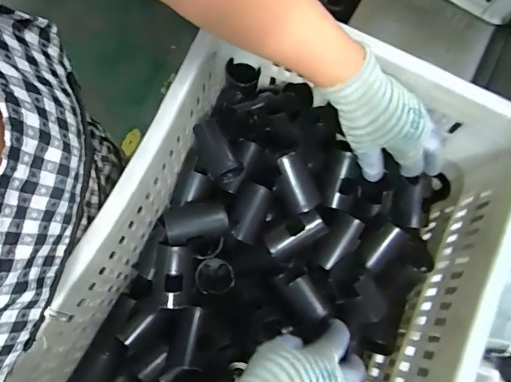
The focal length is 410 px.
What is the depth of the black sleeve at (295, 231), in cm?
46.2
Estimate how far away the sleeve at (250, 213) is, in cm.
47.5
